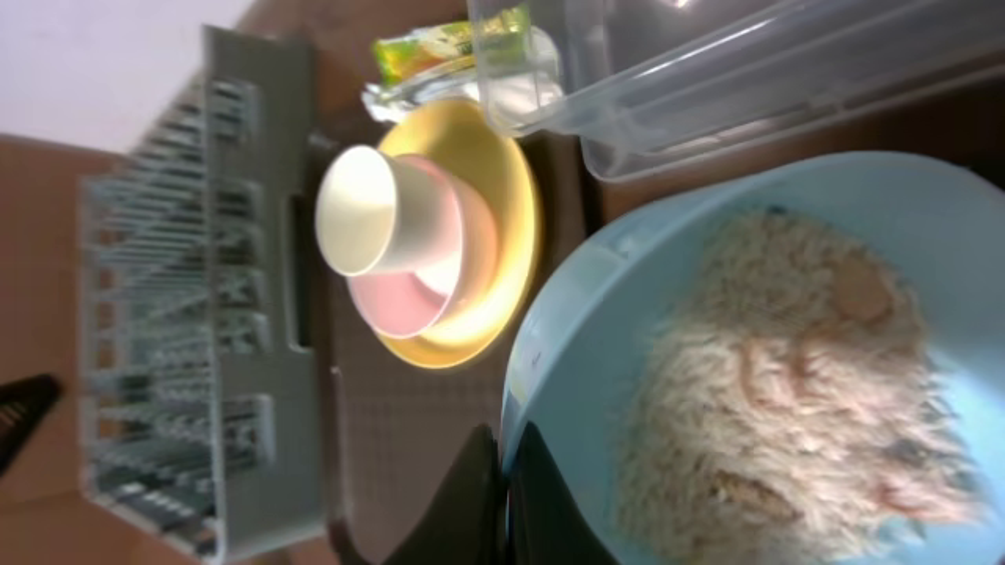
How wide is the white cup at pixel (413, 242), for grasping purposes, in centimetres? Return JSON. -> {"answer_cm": 8.9}
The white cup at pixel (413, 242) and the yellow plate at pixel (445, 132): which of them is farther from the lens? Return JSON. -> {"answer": "yellow plate"}
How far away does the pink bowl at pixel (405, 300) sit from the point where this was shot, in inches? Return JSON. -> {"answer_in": 14.3}
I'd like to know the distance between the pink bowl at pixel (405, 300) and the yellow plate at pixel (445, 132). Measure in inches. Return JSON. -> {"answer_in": 4.8}
